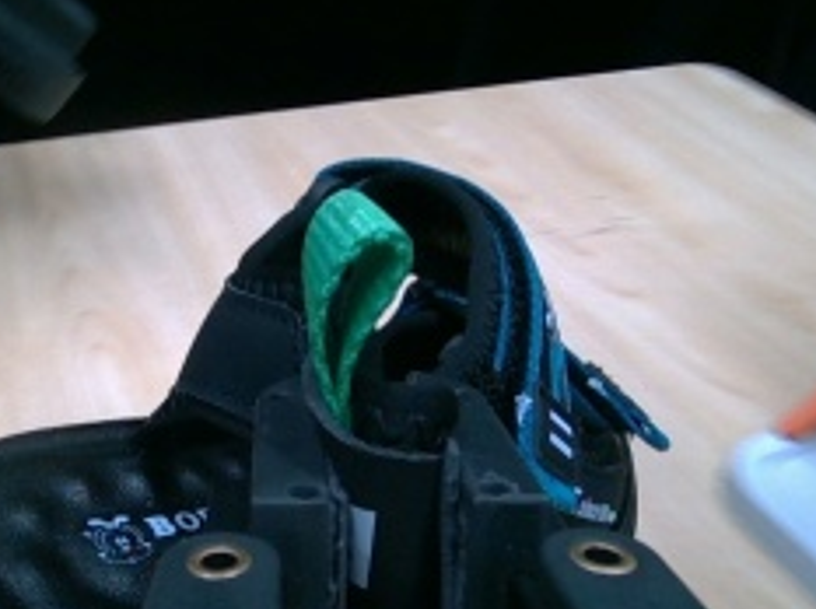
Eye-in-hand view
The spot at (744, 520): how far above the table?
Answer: 0.0 centimetres
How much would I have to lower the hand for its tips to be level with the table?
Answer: 11.4 centimetres
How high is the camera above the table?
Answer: 19.7 centimetres
